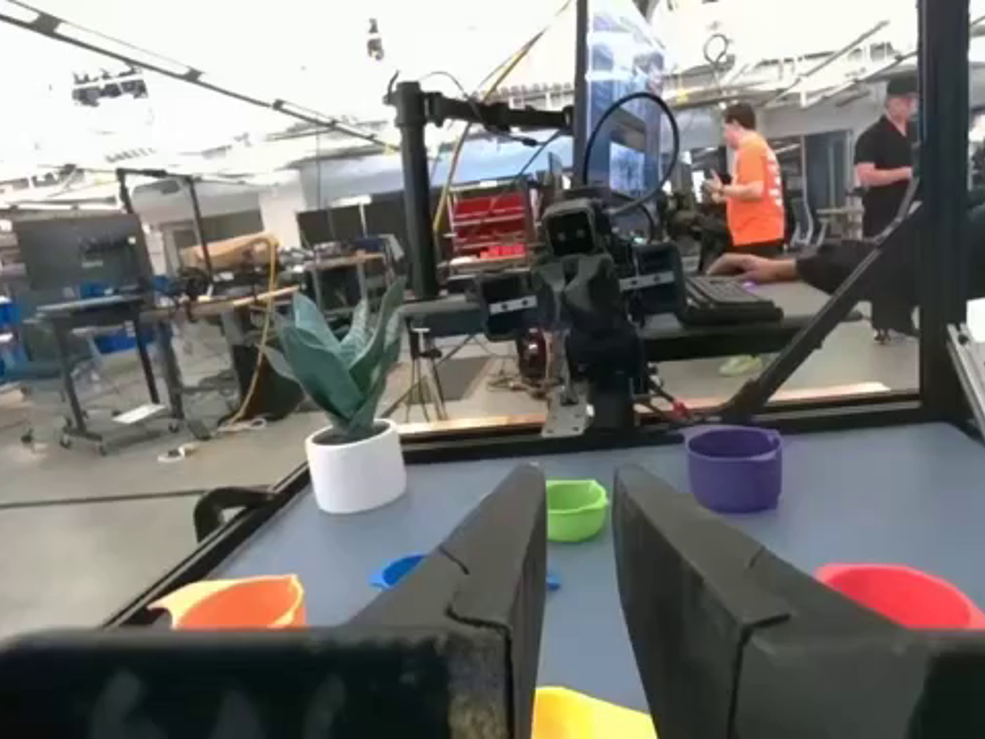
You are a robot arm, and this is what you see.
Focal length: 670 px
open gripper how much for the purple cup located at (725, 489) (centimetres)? 8cm
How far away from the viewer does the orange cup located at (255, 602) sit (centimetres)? 46cm
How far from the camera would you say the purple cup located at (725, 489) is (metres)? 0.56m
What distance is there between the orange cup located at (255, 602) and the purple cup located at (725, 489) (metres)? 0.38m
